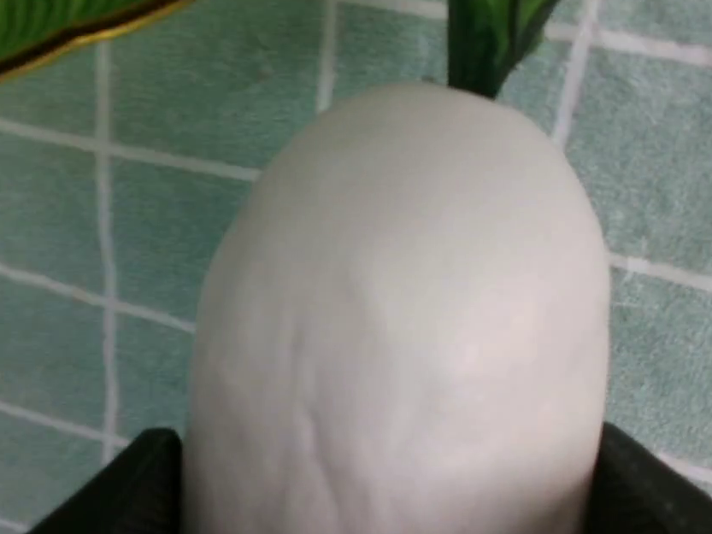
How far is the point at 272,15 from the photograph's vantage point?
0.158 metres

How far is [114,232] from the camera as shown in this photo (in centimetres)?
18.3

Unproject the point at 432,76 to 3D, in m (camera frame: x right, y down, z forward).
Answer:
(0.015, -0.038, 0.154)

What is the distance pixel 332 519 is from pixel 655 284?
0.089 m

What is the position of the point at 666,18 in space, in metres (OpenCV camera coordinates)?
(0.055, -0.044, 0.141)

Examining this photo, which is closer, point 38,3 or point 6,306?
point 38,3

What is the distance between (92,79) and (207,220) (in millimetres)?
39

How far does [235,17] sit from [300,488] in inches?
4.00

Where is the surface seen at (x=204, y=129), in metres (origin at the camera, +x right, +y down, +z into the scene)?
(-0.033, -0.030, 0.169)

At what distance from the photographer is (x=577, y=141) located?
0.151 metres

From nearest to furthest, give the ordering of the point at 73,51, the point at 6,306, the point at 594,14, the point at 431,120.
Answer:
the point at 431,120
the point at 594,14
the point at 73,51
the point at 6,306

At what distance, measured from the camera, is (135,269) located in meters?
0.185

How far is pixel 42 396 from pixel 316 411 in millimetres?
133

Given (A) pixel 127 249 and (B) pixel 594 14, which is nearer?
(B) pixel 594 14

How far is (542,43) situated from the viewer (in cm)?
14.7

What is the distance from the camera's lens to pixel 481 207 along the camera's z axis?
9.3 centimetres

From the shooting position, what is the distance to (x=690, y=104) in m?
0.144

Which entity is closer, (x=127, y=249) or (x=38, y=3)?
(x=38, y=3)

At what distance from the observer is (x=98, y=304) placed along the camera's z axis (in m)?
0.191

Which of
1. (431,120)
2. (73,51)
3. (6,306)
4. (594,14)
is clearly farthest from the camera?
(6,306)

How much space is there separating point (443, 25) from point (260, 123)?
1.70 inches

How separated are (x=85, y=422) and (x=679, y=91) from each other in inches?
6.33

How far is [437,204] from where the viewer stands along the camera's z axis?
0.305 feet
